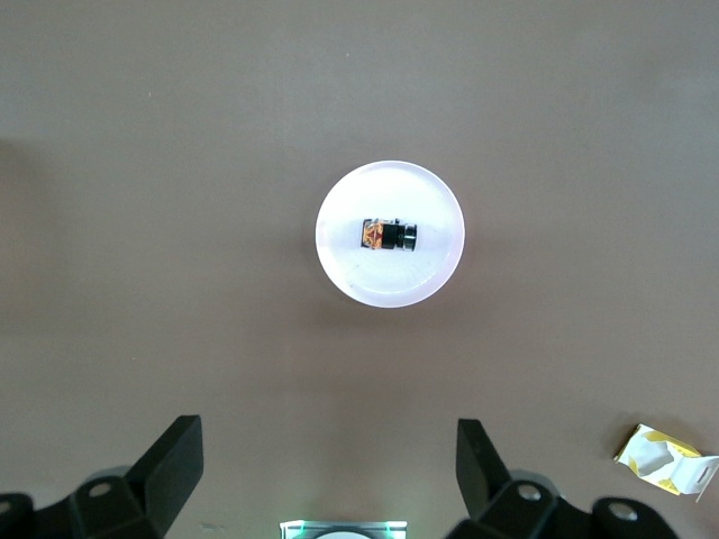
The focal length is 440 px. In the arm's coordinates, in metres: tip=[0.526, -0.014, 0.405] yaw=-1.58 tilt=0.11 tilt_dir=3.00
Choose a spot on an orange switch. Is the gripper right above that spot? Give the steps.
Orange switch: pixel (388, 236)
Going straight down, the gripper lands at: (354, 247)
Error right in the image ≈ 0.041 m
Error up in the image ≈ 0.018 m
Image right, in the arm's axes = (cos(yaw), sin(yaw)) = (cos(-1.58), sin(-1.58)) = (-0.009, -1.000)
Image up, in the arm's axes = (-sin(yaw), cos(yaw)) = (1.000, -0.009)
Move = error right * image right + error up * image up = 0.041 * (-0.009, -1.000) + 0.018 * (1.000, -0.009) = (0.018, -0.041) m
New position = tip + move = (0.526, -0.014) + (0.018, -0.041) = (0.544, -0.055) m
Distance to move = sqrt(0.018^2 + (-0.041)^2) = 0.045 m
Lined up (within 0.02 m)? 0.045 >= 0.02, so no
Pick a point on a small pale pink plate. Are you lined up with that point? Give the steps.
Small pale pink plate: pixel (343, 271)
Going straight down, the gripper lands at: (354, 247)
Error right in the image ≈ -0.016 m
Error up in the image ≈ -0.030 m
Image right, in the arm's axes = (cos(yaw), sin(yaw)) = (cos(-1.58), sin(-1.58)) = (-0.009, -1.000)
Image up, in the arm's axes = (-sin(yaw), cos(yaw)) = (1.000, -0.009)
Move = error right * image right + error up * image up = -0.016 * (-0.009, -1.000) + (-0.030) * (1.000, -0.009) = (-0.030, 0.016) m
New position = tip + move = (0.526, -0.014) + (-0.030, 0.016) = (0.496, 0.002) m
Distance to move = sqrt((-0.030)^2 + 0.016^2) = 0.034 m
Lined up (within 0.02 m)? 0.034 >= 0.02, so no
